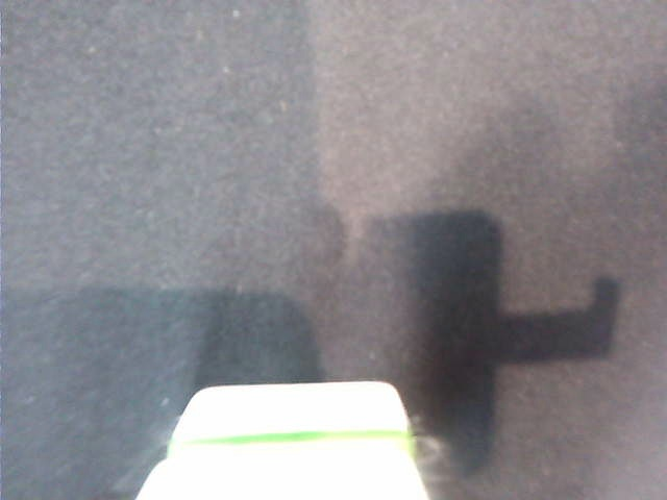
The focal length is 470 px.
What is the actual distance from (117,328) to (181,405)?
2.1 centimetres

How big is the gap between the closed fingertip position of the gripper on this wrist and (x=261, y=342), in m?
0.021

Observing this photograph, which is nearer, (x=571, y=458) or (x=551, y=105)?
(x=551, y=105)

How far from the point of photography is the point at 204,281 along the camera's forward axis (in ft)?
0.308

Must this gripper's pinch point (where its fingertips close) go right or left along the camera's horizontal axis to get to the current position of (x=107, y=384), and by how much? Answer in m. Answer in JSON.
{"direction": "left", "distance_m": 0.039}

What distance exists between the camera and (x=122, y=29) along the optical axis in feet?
0.285

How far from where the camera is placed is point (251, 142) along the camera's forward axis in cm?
8.9

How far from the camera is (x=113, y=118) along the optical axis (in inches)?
3.39

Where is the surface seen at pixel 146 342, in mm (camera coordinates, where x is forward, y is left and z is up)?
(95, 39, -18)

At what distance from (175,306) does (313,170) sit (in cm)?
3.8

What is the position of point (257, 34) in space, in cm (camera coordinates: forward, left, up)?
(9.0, 1.6, 4.1)

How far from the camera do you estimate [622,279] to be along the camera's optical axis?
110 mm

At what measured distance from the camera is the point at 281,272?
95 millimetres

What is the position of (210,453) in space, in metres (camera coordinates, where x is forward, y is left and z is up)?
(0.077, 0.022, -0.033)

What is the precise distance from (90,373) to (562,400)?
0.339 ft

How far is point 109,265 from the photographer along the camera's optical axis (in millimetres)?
91

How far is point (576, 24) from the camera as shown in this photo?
96mm

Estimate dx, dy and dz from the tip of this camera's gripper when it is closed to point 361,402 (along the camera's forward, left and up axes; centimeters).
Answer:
(-0.5, -1.3, 0.9)

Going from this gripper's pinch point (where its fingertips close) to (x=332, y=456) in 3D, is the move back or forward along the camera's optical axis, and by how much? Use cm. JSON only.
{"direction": "back", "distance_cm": 1.7}

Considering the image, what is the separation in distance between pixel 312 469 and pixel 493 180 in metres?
0.064

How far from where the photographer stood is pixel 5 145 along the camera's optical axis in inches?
3.35

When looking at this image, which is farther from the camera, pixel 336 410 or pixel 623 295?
pixel 623 295

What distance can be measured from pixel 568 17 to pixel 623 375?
0.083m
